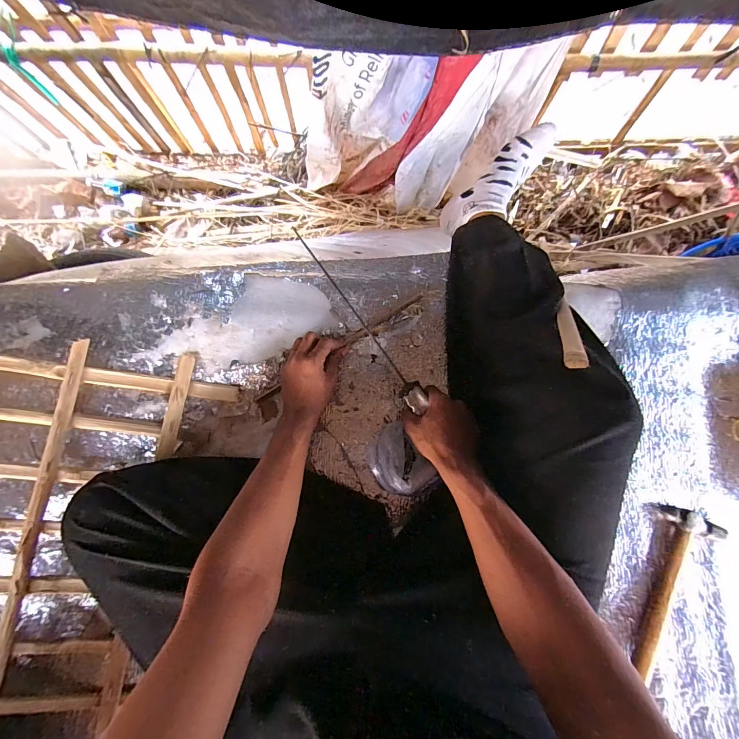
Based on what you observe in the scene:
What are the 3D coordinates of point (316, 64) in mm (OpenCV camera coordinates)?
(-107, -618, 709)

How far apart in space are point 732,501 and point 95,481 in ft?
2.727

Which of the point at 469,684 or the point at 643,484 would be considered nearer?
the point at 469,684

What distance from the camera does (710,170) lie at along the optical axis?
100.9 cm

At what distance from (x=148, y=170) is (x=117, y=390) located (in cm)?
107.5

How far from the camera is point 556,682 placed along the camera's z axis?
26.7 cm

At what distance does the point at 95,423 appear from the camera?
1.605ft

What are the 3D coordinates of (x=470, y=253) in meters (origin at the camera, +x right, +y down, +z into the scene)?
(0.161, -0.184, 0.557)

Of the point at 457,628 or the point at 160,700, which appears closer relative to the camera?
the point at 160,700

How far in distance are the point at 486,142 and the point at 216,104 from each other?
816mm

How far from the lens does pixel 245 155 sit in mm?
1251

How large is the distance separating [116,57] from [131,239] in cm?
49.2

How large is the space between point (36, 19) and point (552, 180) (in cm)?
139.0

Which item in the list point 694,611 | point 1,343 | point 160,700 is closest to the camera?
point 160,700

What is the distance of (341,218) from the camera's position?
1.095 metres

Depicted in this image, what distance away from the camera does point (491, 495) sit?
0.375 m

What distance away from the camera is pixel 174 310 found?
52.7 cm

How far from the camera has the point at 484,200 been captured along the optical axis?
0.587 m

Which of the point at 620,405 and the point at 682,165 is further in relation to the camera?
the point at 682,165

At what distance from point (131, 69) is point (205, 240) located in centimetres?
45.1

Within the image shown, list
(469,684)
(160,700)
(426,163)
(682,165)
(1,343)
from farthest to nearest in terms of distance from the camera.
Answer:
(682,165), (426,163), (1,343), (469,684), (160,700)

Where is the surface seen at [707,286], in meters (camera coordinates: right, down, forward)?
(0.530, -0.131, 0.548)

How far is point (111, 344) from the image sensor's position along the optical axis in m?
0.510
